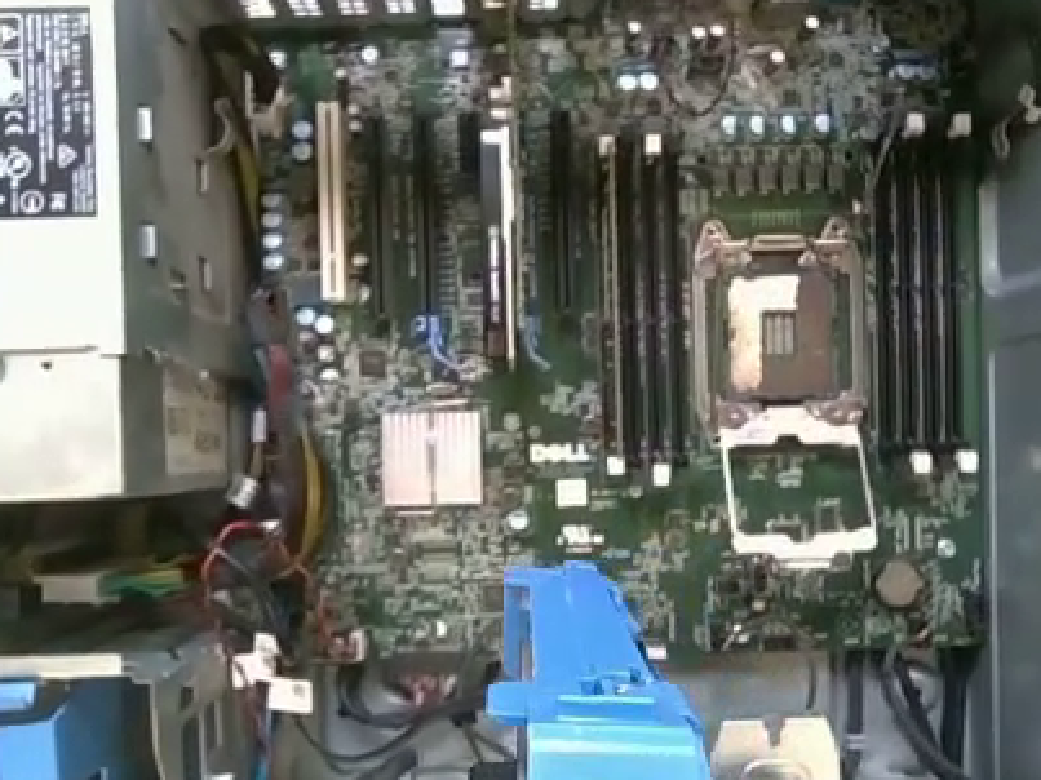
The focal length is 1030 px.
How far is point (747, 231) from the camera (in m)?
0.460
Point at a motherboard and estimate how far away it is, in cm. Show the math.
Pixel: (621, 282)
Edges: (609, 16), (637, 614)
Size in the image = √((637 − 609)² + (614 − 16)²) = 599 px
Actual size ≈ 26.9 cm
Depth = focal length × actual size / size in the image = 1030 × 26.9 / 599 = 46.3 cm
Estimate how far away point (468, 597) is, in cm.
46.7
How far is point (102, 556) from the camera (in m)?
0.401
